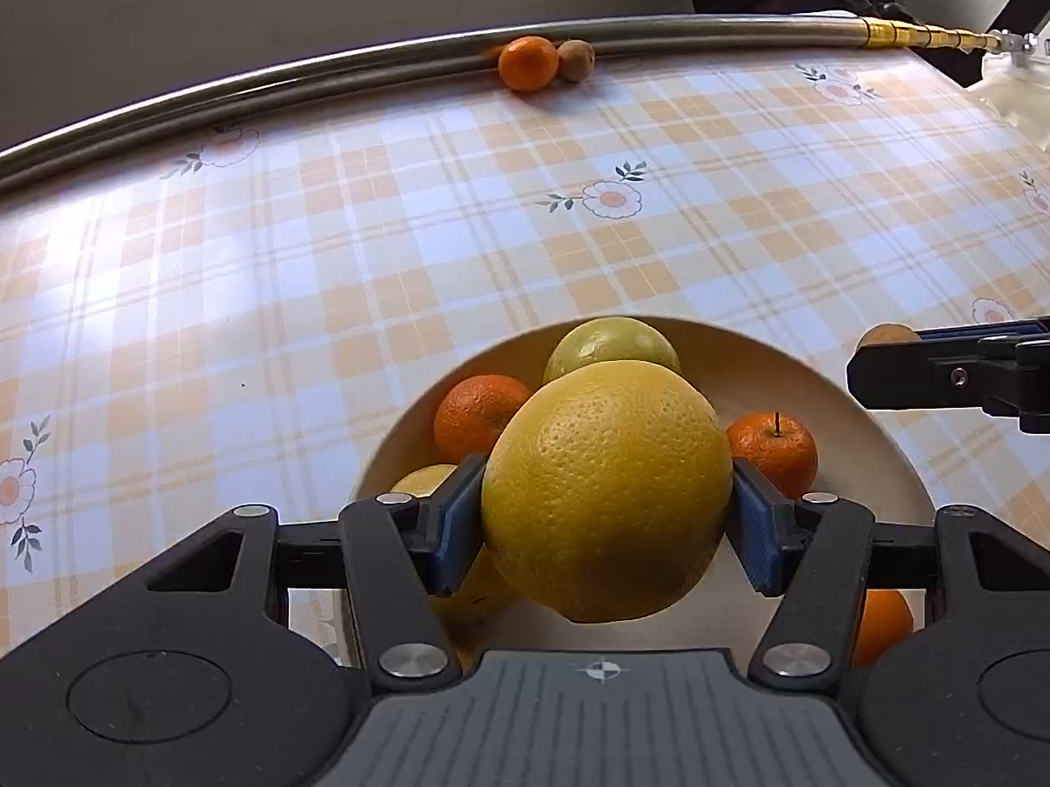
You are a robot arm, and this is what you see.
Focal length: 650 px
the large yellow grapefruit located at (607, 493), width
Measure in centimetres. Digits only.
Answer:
4.7
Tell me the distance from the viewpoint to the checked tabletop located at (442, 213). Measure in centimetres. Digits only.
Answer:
31.1
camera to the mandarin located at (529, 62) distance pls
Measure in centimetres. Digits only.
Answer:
37.9
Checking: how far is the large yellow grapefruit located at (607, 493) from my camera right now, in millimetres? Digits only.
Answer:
107
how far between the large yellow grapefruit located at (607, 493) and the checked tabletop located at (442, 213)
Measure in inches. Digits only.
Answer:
9.2
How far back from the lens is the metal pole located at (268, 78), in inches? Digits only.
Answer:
13.5
